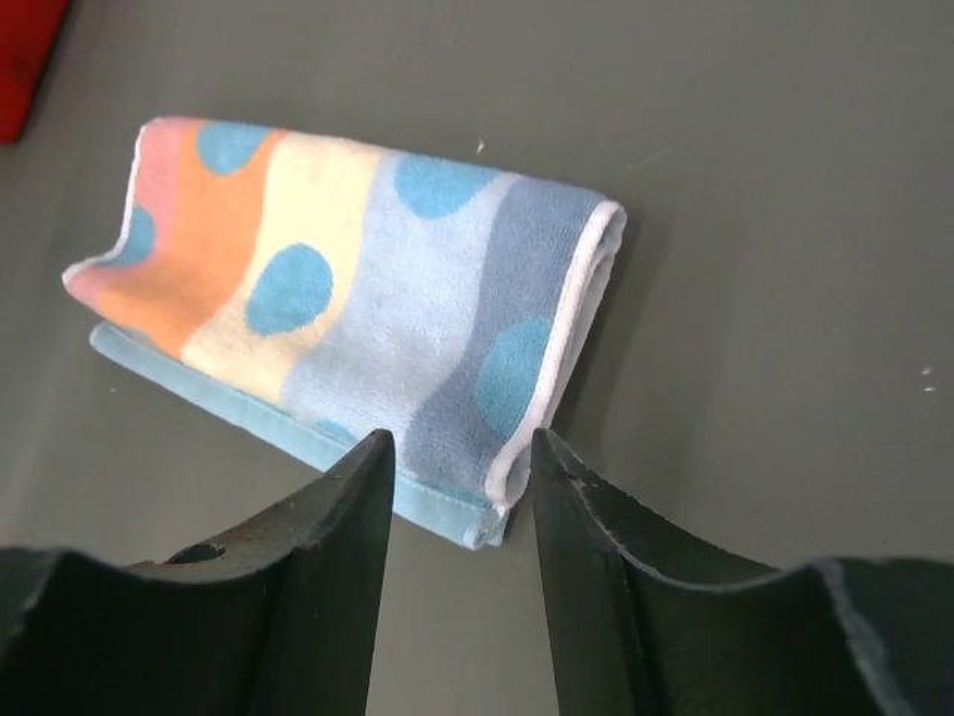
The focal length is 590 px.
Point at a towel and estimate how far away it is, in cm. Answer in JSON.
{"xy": [325, 290], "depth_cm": 25.1}
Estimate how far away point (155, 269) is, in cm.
29.4
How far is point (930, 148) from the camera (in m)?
0.18
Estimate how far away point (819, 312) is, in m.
0.18
